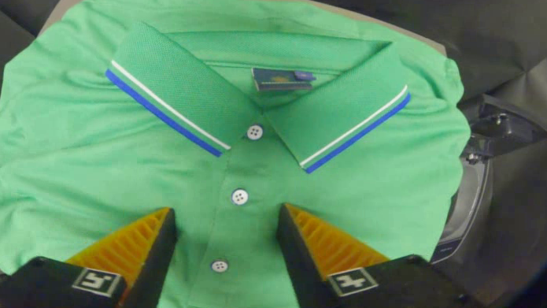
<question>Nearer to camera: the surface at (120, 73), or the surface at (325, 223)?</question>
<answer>The surface at (120, 73)</answer>
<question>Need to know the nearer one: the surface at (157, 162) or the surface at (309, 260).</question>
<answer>The surface at (309, 260)</answer>
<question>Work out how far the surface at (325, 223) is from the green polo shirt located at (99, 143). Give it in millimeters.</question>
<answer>About 126 mm</answer>
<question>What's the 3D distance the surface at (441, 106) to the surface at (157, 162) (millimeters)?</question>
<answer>About 190 mm</answer>
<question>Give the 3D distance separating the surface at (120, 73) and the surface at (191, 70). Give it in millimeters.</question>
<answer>About 34 mm</answer>
